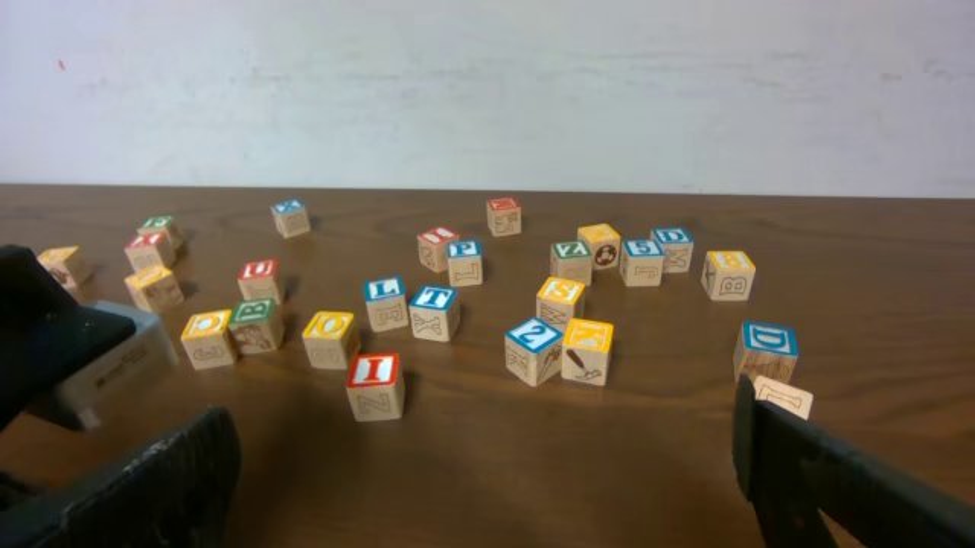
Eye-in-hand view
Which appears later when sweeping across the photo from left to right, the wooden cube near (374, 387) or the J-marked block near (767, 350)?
The J-marked block.

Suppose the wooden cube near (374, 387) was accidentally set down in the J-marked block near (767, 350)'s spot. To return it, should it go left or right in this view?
Left.

